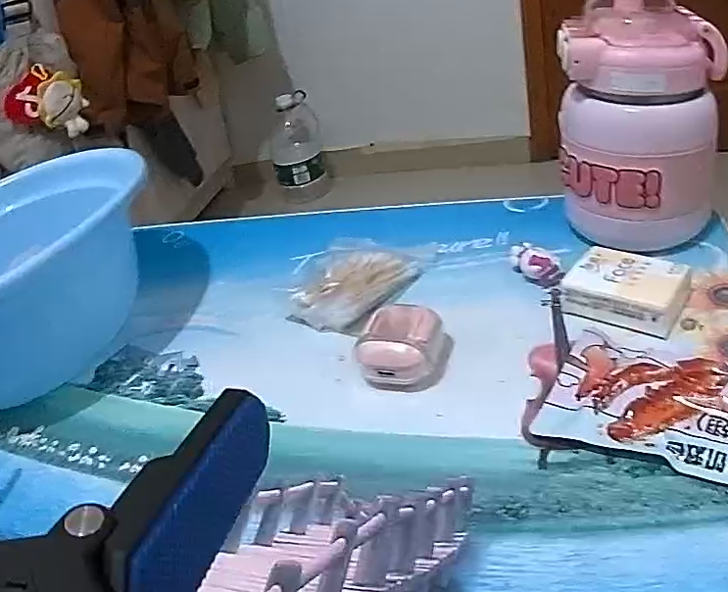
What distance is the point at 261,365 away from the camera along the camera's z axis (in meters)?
0.337

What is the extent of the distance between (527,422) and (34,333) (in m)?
0.272

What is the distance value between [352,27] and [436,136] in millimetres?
415

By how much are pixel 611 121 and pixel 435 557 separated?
0.797ft

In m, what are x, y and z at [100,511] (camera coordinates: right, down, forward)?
(-0.043, 0.034, 0.083)

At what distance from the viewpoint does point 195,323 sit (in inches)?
15.18

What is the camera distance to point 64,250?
302 millimetres

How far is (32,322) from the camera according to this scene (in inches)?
12.02

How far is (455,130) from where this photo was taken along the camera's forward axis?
5.624 feet

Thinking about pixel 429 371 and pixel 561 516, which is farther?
pixel 429 371

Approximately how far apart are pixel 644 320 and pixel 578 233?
11.3cm

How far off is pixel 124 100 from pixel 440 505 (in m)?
1.207

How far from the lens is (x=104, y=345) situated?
14.67 inches

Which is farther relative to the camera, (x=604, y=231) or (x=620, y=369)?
(x=604, y=231)

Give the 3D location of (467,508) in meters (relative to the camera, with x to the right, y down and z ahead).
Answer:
(0.038, 0.086, 0.230)

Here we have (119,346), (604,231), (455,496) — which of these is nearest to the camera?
(455,496)

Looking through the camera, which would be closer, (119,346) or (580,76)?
(580,76)

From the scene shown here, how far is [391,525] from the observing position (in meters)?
0.231

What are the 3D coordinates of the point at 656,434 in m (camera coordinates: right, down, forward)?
(0.122, 0.063, 0.231)

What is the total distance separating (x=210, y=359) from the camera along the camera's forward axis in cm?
34.9

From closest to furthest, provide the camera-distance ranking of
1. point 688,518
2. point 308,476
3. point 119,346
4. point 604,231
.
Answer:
point 688,518
point 308,476
point 604,231
point 119,346

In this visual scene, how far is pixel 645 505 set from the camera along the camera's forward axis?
0.207 metres

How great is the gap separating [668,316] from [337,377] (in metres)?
0.174
